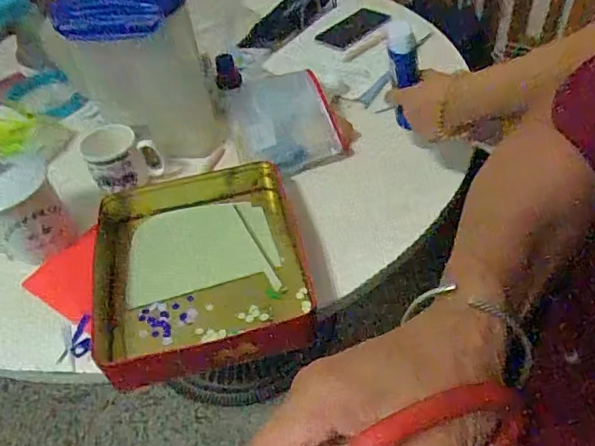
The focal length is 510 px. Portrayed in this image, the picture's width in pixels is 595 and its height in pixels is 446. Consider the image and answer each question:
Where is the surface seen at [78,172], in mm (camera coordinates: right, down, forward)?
(-329, -76, 773)

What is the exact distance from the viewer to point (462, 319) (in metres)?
0.22

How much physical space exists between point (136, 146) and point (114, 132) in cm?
3.5

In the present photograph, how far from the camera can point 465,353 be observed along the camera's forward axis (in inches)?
8.41

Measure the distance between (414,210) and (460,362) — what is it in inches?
21.54

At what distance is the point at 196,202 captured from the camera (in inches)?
28.14

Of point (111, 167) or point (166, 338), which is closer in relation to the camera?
point (166, 338)

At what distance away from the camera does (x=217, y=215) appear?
0.70 meters

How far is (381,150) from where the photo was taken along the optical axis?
0.78 metres

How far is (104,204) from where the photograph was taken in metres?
0.67

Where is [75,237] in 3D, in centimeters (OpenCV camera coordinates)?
(-29.1, 1.9, 67.3)

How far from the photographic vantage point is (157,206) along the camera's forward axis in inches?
27.66

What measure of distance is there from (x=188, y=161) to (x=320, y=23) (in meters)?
0.43

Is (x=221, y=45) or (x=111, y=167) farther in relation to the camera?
(x=221, y=45)

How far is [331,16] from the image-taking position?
40.28 inches

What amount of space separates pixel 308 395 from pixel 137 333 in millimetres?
427

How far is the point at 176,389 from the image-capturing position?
1.729 ft

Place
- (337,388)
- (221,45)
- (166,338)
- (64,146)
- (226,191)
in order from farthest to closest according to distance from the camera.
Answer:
(221,45), (64,146), (226,191), (166,338), (337,388)

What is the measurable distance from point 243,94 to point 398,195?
322mm

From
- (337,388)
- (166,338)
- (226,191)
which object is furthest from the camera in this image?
(226,191)

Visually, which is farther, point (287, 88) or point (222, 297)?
point (287, 88)

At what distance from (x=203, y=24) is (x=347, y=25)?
29.5 centimetres

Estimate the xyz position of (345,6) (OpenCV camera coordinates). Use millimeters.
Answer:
(97, -435, 1033)
